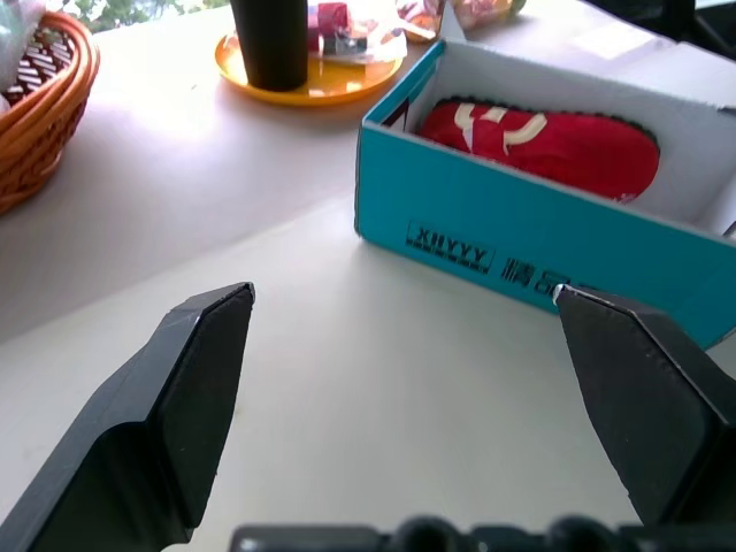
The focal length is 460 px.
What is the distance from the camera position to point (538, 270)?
238 millimetres

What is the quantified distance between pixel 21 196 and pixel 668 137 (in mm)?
414

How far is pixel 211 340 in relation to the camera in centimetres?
7.8

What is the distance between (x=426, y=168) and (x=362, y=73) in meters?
0.25

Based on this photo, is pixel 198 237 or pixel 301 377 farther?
pixel 198 237

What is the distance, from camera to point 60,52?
13.48 inches

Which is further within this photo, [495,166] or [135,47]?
[135,47]

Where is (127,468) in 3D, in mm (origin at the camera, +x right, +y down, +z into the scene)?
(-33, 26, 61)

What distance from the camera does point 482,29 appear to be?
18.72 inches

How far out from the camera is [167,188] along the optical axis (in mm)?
314

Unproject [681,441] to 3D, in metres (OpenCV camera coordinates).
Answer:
(0.045, 0.023, 0.064)

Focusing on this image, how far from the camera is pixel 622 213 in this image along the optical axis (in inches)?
7.56

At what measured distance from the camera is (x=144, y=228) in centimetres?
28.9

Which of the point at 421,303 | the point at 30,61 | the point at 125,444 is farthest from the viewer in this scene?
the point at 30,61

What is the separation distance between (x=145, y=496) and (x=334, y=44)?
17.59 inches

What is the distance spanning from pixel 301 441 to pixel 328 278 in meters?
0.10

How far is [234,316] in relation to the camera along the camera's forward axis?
0.297ft

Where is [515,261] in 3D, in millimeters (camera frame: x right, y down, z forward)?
(79, -9, 241)

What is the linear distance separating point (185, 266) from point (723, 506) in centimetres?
26.6

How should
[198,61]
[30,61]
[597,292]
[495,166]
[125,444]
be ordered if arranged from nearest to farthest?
[125,444], [597,292], [495,166], [30,61], [198,61]

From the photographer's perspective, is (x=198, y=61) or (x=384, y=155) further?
(x=198, y=61)

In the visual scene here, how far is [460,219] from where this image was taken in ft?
0.78

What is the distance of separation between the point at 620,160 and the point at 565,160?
3.4 cm
